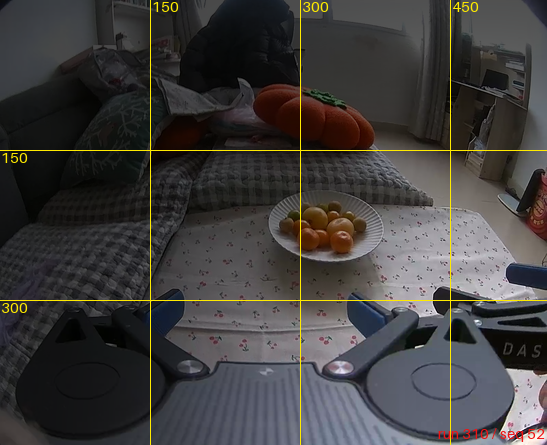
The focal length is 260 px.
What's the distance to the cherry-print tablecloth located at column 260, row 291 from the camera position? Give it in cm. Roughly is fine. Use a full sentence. Measured from the camera, the cherry-print tablecloth located at column 260, row 291 is 40 cm away.
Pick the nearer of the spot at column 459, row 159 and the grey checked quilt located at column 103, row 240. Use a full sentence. In the comparison between the spot at column 459, row 159 and the grey checked quilt located at column 103, row 240, the closer to the camera is the grey checked quilt located at column 103, row 240.
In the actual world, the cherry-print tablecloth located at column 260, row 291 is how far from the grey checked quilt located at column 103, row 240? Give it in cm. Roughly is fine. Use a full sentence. The grey checked quilt located at column 103, row 240 lies at a distance from the cherry-print tablecloth located at column 260, row 291 of about 31 cm.
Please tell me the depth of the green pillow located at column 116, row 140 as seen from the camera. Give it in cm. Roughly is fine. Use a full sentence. From the lens, the green pillow located at column 116, row 140 is about 52 cm away.
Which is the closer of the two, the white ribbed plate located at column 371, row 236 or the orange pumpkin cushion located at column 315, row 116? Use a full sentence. The white ribbed plate located at column 371, row 236 and the orange pumpkin cushion located at column 315, row 116 differ in depth, and the closer of them is the white ribbed plate.
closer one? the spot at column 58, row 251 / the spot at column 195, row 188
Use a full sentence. Between the spot at column 195, row 188 and the spot at column 58, row 251, the nearer to the camera turns out to be the spot at column 58, row 251.
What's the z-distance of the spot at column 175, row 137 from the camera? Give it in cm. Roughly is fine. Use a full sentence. The spot at column 175, row 137 has a depth from the camera of 65 cm.
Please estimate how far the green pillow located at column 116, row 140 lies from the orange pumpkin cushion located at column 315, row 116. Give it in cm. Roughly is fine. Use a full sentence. The distance separating the green pillow located at column 116, row 140 and the orange pumpkin cushion located at column 315, row 116 is roughly 50 cm.
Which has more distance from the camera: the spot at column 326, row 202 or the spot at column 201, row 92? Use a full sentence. Ranking the spot at column 201, row 92 and the spot at column 326, row 202 by depth, the farther comes out as the spot at column 201, row 92.
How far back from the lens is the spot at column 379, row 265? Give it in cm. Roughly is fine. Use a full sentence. The depth of the spot at column 379, row 265 is 42 cm.
